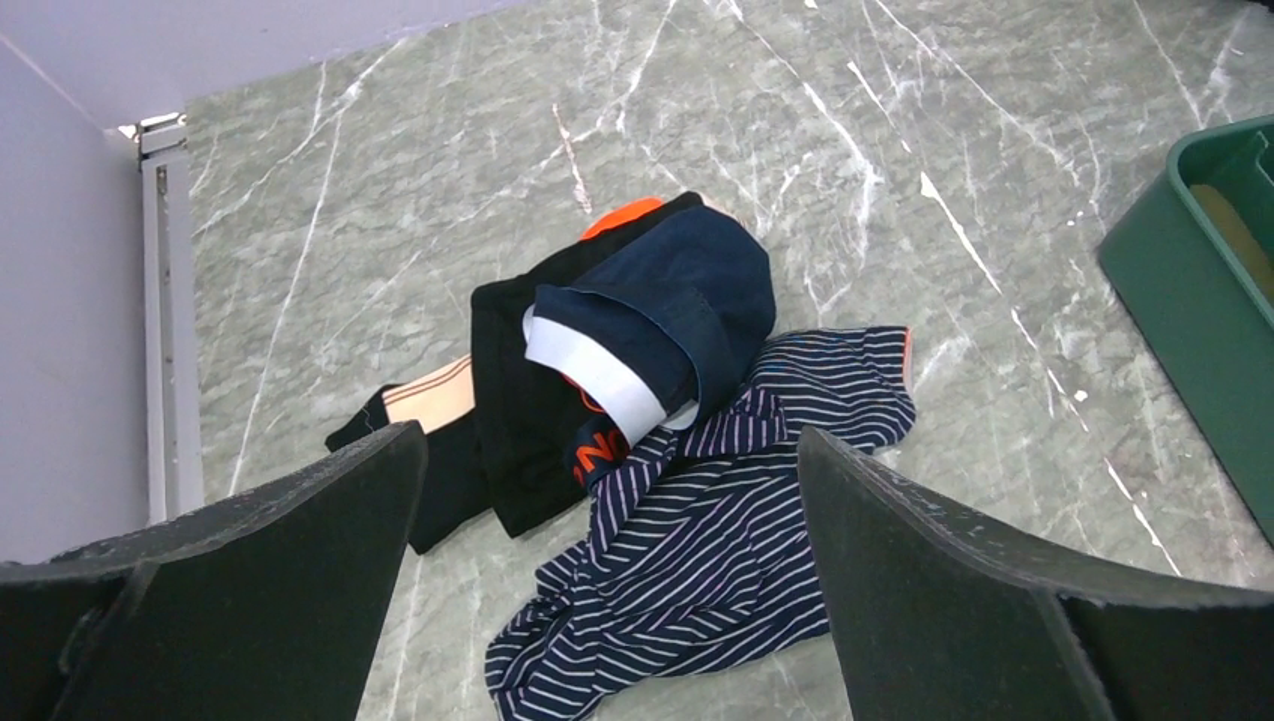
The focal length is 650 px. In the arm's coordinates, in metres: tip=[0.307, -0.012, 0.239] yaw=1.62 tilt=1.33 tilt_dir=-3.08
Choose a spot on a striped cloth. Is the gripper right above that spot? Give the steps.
Striped cloth: at (678, 594)
Where the gripper would land: (650, 559)
Error right in the picture ≈ 0.012 m
Error up in the picture ≈ -0.014 m
Picture right, in the arm's axes = (cos(yaw), sin(yaw)) = (cos(1.62), sin(1.62)) = (-0.049, 0.999)
Picture up, in the arm's axes = (-sin(yaw), cos(yaw)) = (-0.999, -0.049)
Move = error right × picture right + error up × picture up = 0.012 × (-0.049, 0.999) + (-0.014) × (-0.999, -0.049) = (0.013, 0.013) m
Target = tip + move = (0.307, -0.012) + (0.013, 0.013) = (0.320, 0.001) m
Distance to move = √(0.013² + 0.013²) = 0.018 m
Lined up (within 0.02 m)? 0.018 < 0.02, so yes
